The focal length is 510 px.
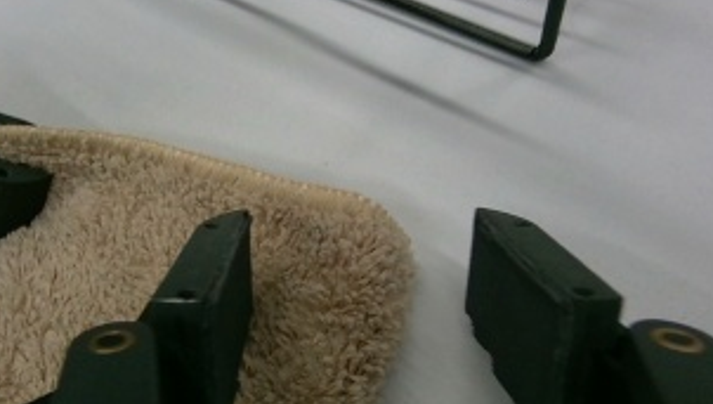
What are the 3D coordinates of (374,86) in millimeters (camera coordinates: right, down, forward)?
(5, -35, 159)

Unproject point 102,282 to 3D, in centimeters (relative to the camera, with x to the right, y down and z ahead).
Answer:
(-5.7, 1.8, 11.1)

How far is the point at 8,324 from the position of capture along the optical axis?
0.350 feet

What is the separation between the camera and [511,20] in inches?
6.42

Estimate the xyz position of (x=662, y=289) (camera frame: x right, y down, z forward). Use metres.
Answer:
(0.066, 0.019, 0.116)

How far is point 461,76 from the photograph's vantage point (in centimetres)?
15.5

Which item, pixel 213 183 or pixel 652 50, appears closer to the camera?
pixel 213 183

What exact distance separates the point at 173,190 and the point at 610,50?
0.413 feet

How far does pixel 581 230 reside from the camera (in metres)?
0.13

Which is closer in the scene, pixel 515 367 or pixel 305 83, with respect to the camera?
pixel 515 367

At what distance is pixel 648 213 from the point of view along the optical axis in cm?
12.5

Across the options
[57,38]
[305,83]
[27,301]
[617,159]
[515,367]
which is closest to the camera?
[515,367]

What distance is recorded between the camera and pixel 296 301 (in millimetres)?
97

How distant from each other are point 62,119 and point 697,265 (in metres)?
0.19

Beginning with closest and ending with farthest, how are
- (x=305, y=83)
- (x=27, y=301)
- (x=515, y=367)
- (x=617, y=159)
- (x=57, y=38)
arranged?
(x=515, y=367)
(x=27, y=301)
(x=617, y=159)
(x=305, y=83)
(x=57, y=38)

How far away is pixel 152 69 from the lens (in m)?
0.18

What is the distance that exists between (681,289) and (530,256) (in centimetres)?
5.6

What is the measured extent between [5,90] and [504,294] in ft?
0.66

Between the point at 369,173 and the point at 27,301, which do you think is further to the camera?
the point at 369,173

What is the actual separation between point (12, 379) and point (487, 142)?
0.12 metres

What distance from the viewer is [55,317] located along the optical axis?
10.6 centimetres

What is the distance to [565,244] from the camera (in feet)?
0.41

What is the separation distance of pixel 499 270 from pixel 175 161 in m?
0.08
